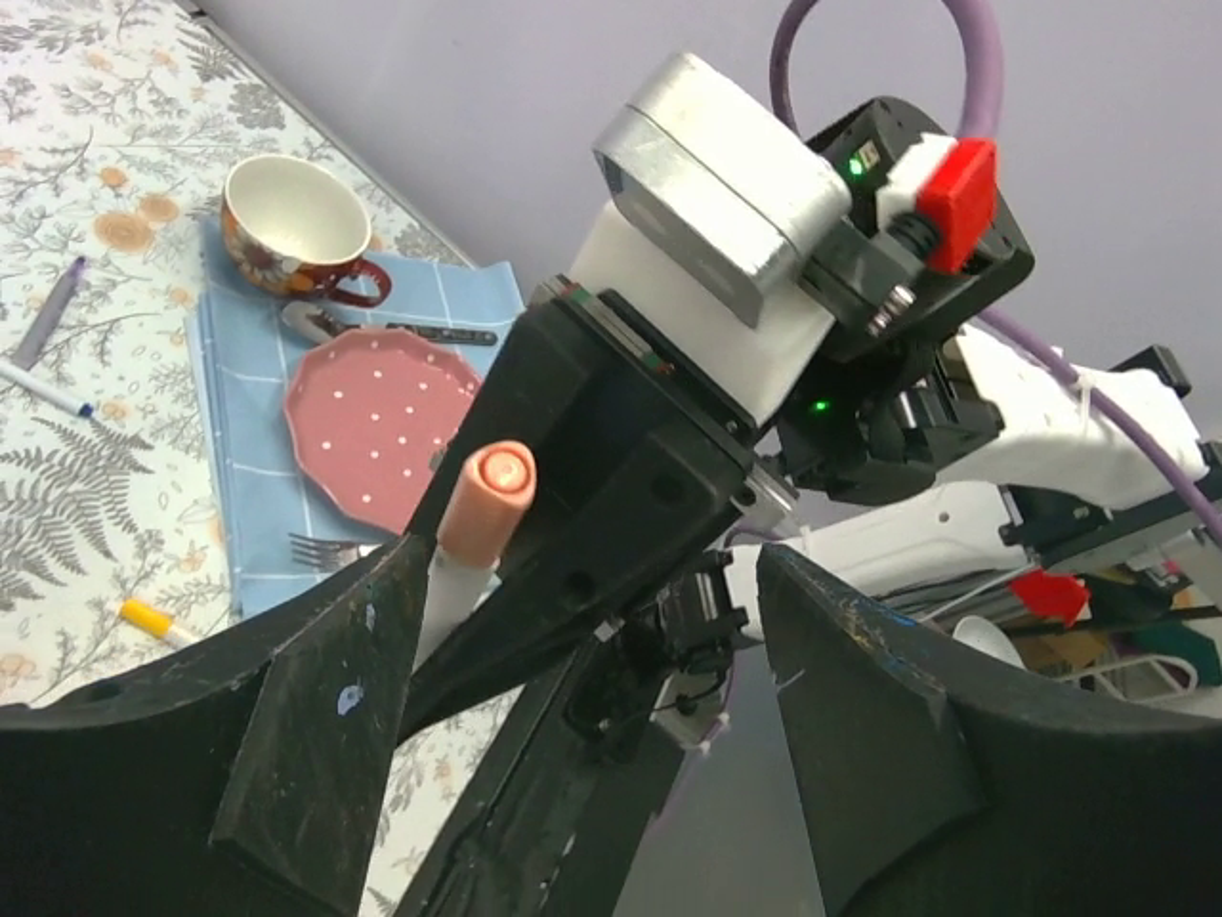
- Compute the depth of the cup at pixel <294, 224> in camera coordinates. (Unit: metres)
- about 0.626 metres
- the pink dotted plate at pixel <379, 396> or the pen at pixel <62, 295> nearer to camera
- the pen
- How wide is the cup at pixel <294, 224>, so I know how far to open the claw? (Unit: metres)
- about 0.110 metres
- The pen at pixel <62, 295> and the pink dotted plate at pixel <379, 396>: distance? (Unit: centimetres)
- about 23.2 centimetres
